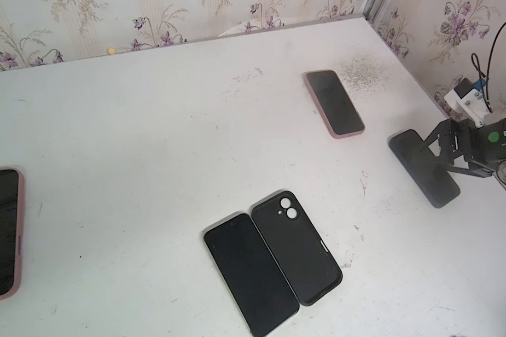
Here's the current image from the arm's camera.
Q: Suppose the image is cut in two down the middle and only the left piece is saved. Is the part of the pink case at (20, 212) in the saved piece?
A: yes
Q: For someone facing the lens head-on, which arm, right or left, could reach the pink case at (20, 212) without crossing their body?
A: right
